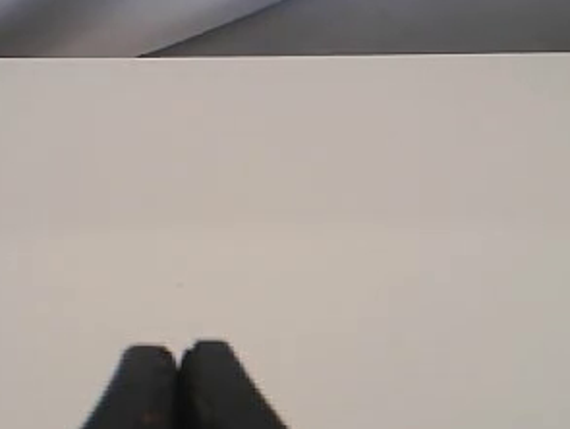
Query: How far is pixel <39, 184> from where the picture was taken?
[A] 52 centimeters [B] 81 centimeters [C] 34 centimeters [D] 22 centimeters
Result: [A]
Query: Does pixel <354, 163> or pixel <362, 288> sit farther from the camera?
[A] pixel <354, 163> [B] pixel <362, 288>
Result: [A]
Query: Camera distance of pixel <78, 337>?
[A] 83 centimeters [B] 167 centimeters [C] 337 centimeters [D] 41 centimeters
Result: [D]
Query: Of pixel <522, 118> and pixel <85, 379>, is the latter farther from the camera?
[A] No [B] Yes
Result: [A]
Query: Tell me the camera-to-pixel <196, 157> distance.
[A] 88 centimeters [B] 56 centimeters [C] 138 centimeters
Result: [B]
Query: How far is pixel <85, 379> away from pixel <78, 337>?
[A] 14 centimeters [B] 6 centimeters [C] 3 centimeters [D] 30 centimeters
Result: [C]
